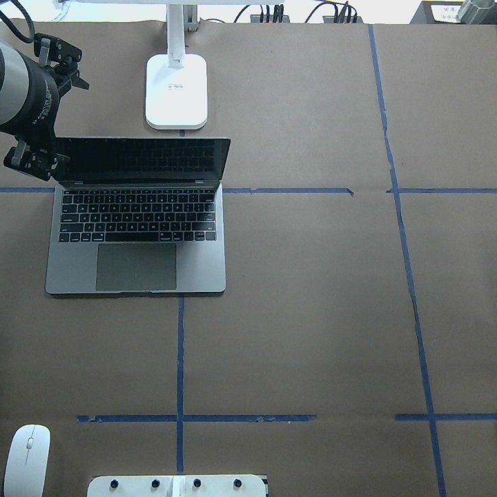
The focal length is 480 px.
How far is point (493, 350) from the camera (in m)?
0.797
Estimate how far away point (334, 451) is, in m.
0.739
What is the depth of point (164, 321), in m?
0.810
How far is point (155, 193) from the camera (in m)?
0.888
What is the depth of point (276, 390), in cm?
77.1
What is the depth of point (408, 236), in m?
0.866
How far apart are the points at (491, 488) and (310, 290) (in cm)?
39.6
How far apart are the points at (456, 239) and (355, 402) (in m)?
0.351
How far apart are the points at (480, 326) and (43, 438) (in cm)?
73.4
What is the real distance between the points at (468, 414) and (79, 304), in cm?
65.2
